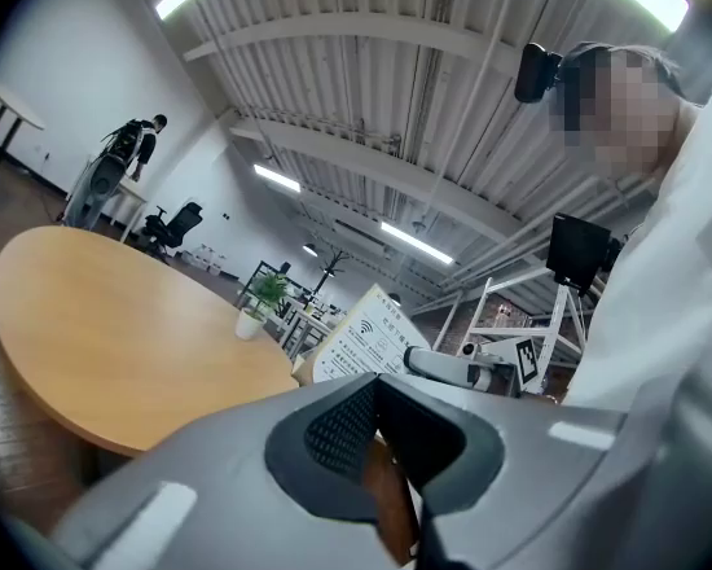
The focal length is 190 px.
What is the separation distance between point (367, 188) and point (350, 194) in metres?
0.62

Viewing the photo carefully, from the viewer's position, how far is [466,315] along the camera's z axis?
3555 millimetres

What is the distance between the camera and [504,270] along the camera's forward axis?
291.1cm

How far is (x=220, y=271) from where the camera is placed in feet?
15.69

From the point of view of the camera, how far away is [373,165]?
2.33m

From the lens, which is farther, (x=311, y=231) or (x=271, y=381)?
(x=311, y=231)

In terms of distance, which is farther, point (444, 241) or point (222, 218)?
point (222, 218)

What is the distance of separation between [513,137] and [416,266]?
3.82m

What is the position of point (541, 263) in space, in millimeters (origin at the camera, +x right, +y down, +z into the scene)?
(2519, -271, 1989)

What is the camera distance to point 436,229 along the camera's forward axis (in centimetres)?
330.0

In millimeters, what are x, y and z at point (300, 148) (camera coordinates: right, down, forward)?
(-880, -2084, 2582)

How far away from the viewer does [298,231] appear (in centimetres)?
579.2

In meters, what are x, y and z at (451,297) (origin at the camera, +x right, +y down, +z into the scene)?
(2.343, 0.319, 4.485)

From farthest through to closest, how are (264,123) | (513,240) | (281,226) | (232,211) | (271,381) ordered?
1. (281,226)
2. (232,211)
3. (264,123)
4. (513,240)
5. (271,381)

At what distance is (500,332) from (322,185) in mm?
4299

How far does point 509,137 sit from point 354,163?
1.89 meters

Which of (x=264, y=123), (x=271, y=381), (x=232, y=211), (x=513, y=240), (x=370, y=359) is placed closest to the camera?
(x=370, y=359)

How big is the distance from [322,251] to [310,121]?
327.3 centimetres

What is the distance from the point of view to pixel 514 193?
1.78 m

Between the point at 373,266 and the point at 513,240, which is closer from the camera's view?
the point at 513,240

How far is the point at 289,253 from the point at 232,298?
2.23 m

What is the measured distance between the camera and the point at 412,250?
4212 mm

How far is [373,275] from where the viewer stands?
208.65 inches
